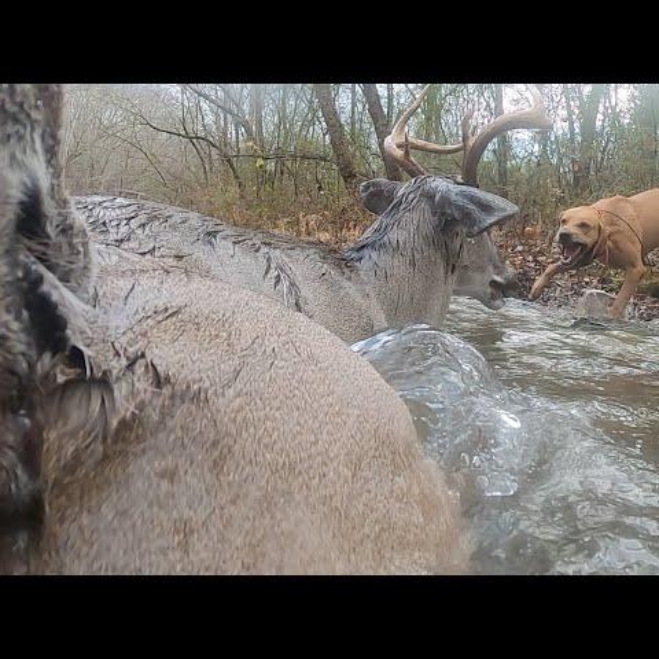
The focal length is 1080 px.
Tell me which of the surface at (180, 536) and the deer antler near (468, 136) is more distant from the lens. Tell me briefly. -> The deer antler near (468, 136), by depth.
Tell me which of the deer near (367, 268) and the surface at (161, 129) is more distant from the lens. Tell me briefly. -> The surface at (161, 129), by depth.
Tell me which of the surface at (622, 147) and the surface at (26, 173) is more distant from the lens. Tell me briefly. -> The surface at (622, 147), by depth.
